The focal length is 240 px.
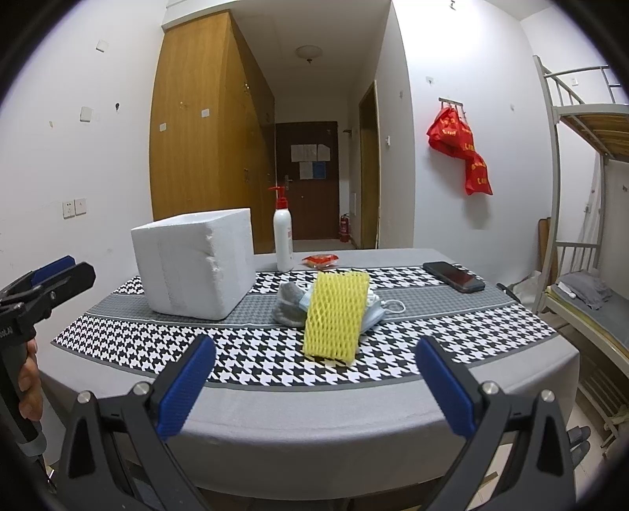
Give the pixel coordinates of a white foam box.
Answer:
(195, 265)

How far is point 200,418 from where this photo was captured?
183 millimetres

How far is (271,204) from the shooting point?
3501mm

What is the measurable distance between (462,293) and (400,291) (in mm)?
134

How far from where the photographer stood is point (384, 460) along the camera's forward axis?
0.172 meters

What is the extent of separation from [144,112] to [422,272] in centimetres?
198.3

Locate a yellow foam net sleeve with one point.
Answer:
(336,317)

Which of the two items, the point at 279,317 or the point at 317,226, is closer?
the point at 279,317

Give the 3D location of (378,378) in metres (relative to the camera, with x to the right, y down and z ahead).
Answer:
(0.071, 0.123, 0.240)

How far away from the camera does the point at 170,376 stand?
0.071m

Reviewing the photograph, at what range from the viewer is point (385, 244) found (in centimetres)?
211.0

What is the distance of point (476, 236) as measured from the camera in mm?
1460

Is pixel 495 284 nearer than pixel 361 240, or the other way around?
pixel 495 284

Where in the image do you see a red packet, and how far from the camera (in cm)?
[320,260], 57.5 cm

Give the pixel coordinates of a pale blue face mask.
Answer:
[374,313]

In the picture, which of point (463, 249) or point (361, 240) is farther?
point (361, 240)

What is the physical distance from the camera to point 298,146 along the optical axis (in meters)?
3.647

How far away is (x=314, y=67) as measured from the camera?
2303mm

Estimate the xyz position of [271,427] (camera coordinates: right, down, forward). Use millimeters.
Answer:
(-40, 147, 183)

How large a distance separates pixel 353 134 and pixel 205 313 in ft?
11.422

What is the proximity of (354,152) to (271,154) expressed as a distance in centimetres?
126.3

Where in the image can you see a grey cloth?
(289, 303)

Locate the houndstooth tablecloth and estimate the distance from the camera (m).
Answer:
[252, 362], 0.274 m
